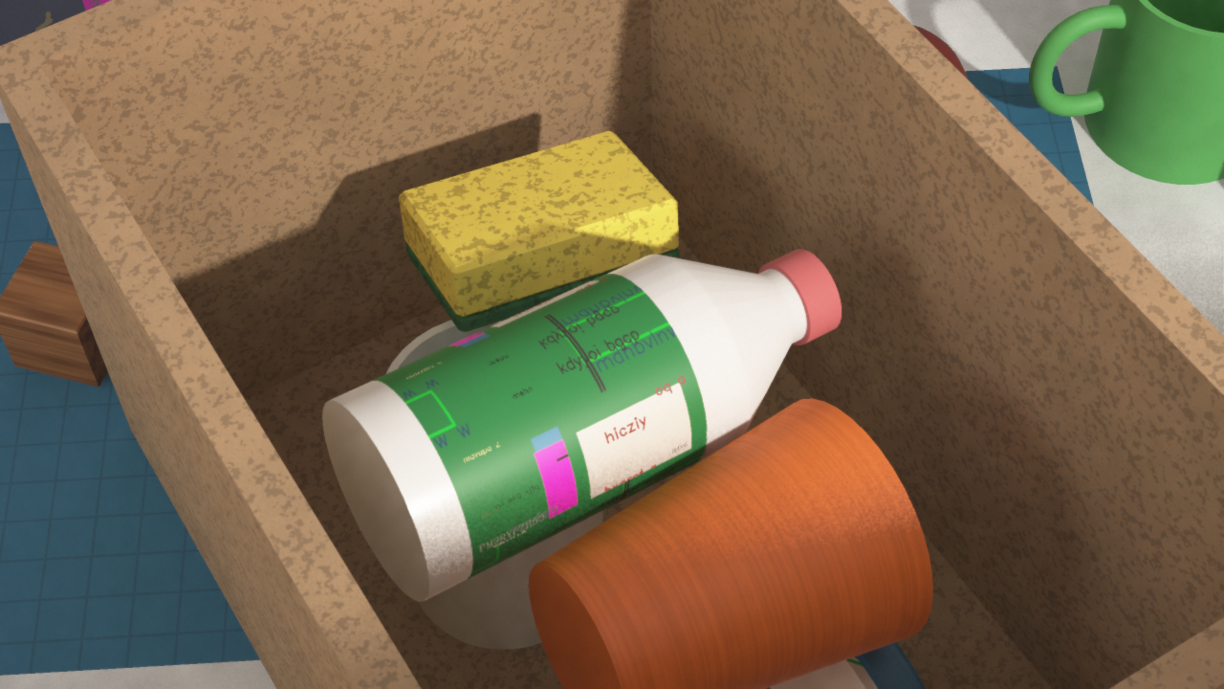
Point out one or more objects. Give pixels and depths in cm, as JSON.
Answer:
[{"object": "bottle", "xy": [565, 410], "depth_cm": 58.8}, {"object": "sponge", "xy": [535, 227], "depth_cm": 68.8}]

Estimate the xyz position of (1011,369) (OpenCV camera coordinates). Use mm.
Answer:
(132, 8, 645)

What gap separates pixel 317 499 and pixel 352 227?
0.110 metres

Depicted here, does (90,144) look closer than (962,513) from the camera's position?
Yes

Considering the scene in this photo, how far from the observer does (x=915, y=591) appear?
1.962 feet

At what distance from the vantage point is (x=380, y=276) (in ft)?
2.632

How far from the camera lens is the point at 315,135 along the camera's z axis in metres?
0.721

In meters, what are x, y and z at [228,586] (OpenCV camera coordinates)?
(-0.142, 0.089, 0.722)

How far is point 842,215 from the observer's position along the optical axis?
70.5cm

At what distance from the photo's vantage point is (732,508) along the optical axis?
0.587 metres

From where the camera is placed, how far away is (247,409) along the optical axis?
1.792ft

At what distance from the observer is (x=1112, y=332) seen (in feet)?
1.901

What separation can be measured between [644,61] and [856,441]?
0.828 feet

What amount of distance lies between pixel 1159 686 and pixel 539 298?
11.02 inches

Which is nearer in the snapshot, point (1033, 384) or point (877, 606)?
point (877, 606)

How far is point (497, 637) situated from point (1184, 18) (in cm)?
43.5

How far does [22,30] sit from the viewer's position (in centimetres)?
91.4

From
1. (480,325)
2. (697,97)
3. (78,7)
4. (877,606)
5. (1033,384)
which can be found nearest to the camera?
(877,606)
